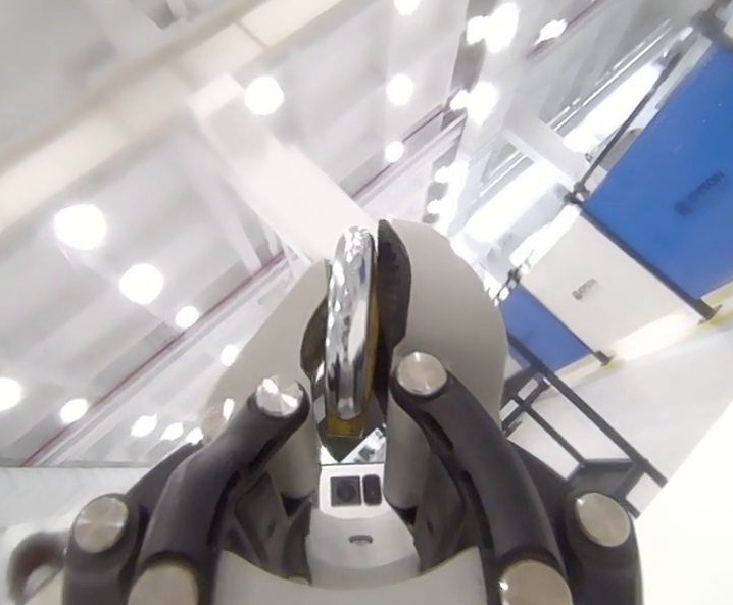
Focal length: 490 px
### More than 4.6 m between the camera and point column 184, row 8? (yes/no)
no

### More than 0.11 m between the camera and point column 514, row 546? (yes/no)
no

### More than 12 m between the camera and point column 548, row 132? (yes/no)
no

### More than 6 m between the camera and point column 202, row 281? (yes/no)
no

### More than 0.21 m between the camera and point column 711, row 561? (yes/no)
yes

